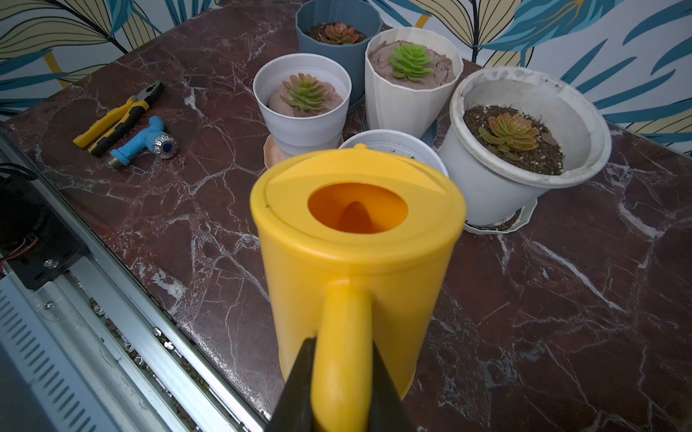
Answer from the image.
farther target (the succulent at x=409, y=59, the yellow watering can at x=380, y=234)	The succulent.
